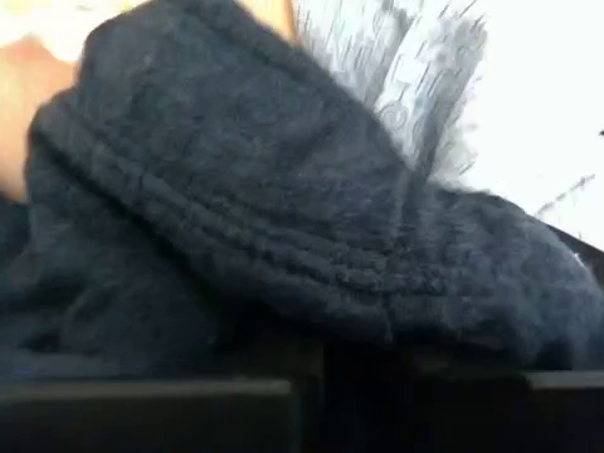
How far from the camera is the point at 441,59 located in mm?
116

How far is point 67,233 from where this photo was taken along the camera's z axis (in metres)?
0.085

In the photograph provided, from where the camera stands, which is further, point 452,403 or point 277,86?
point 277,86

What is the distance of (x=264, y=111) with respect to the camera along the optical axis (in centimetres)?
8.6

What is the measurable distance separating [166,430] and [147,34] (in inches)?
3.22

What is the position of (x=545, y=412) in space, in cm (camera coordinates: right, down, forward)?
(2.2, 1.7, 3.6)

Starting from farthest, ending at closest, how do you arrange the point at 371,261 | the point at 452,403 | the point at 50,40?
the point at 50,40 → the point at 371,261 → the point at 452,403

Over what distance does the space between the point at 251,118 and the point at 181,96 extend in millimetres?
15

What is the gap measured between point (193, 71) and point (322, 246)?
47mm

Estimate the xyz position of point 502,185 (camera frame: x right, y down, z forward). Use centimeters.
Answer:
(6.0, -1.2, 12.1)

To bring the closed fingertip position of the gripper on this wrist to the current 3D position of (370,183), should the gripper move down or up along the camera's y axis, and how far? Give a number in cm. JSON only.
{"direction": "up", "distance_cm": 2.7}

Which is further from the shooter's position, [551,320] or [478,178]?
[478,178]

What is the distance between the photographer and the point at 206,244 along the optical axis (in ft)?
0.251

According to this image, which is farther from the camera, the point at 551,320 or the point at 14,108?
the point at 14,108

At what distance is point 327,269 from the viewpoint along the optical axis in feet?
0.238

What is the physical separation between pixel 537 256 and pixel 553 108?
68 millimetres

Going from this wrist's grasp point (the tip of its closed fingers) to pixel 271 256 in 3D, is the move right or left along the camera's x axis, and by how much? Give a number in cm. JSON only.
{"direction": "left", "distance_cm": 1.9}

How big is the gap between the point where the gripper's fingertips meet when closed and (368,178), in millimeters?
39

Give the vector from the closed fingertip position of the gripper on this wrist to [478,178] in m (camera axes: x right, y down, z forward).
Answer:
(0.039, -0.033, 0.011)

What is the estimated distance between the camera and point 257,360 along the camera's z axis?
0.063m

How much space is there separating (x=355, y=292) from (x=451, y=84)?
0.253 feet

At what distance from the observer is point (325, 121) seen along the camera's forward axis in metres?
0.088

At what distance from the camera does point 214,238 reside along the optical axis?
7.6 cm

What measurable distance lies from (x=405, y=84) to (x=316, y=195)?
5.8 cm

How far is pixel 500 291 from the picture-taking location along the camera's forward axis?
69 mm

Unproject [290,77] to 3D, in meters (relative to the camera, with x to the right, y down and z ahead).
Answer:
(-0.003, -0.033, 0.092)

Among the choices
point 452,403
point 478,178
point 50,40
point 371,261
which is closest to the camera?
point 452,403
